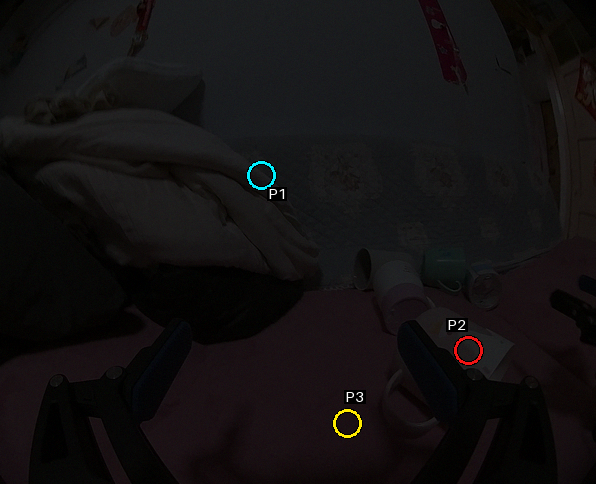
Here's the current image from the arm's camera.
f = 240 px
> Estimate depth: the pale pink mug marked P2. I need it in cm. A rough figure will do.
13 cm
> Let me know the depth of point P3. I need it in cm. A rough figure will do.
15 cm
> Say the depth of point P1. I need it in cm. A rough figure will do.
37 cm
